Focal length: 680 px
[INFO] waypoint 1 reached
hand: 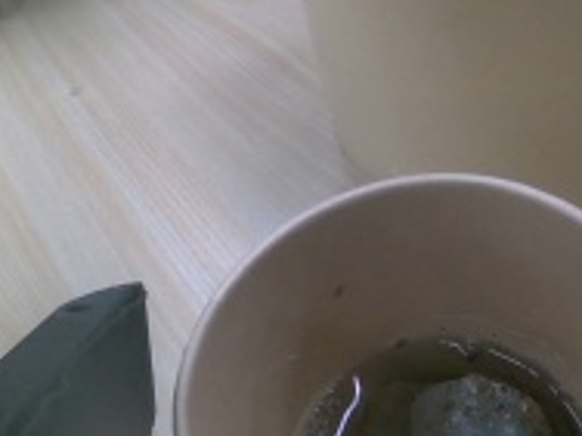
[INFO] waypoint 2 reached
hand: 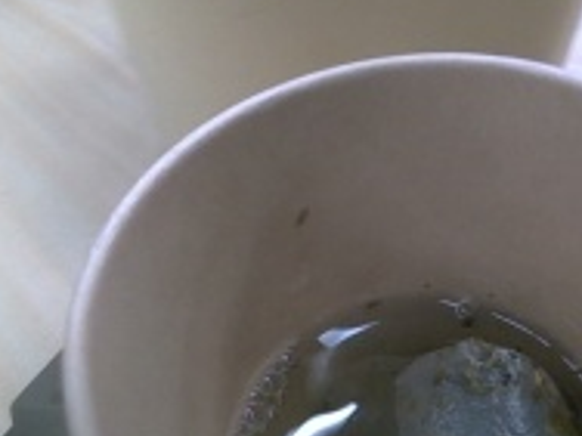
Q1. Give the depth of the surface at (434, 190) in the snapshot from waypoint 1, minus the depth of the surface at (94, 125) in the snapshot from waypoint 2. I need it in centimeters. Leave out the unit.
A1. -14.1

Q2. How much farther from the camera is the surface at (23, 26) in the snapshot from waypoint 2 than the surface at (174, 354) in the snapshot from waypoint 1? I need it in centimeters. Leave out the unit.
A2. 9.4

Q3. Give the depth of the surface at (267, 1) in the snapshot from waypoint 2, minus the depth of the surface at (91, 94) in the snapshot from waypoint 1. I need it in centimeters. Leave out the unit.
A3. -16.3

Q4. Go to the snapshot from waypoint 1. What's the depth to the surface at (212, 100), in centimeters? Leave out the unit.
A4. 28.2

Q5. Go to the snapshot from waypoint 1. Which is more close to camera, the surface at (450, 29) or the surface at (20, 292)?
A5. surface at (450, 29)

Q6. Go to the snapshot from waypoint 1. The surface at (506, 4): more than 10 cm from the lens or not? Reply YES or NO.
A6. YES

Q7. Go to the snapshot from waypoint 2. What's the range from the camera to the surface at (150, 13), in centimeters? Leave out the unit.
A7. 15.9

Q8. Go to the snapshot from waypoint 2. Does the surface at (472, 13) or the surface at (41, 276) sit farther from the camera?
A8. surface at (41, 276)

